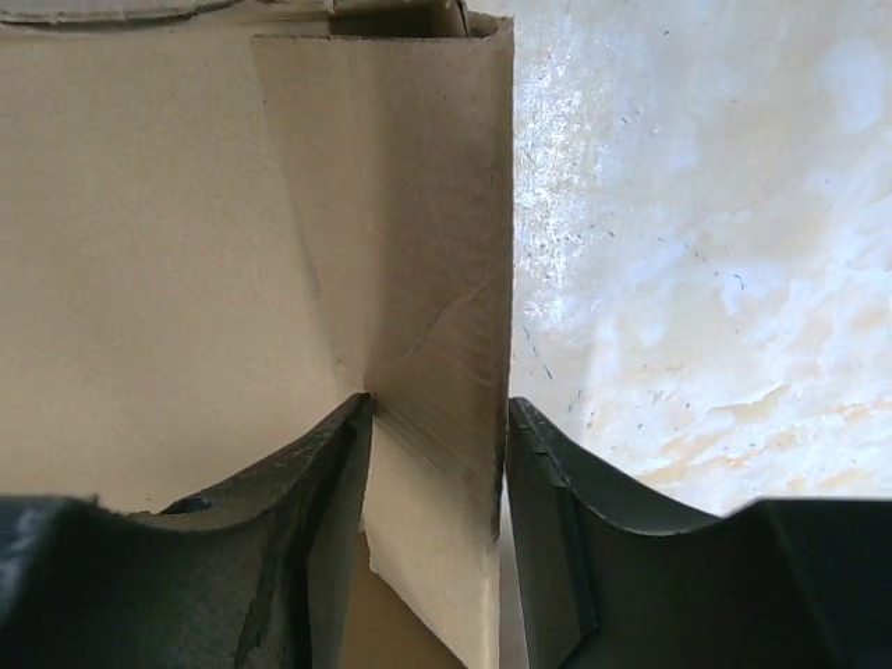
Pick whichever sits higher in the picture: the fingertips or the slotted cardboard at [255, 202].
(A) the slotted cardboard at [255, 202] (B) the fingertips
(A) the slotted cardboard at [255, 202]
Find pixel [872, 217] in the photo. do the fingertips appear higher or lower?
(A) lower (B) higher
(A) lower
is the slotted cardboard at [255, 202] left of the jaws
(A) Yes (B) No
(A) Yes
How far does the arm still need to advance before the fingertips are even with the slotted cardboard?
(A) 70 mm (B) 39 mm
(B) 39 mm
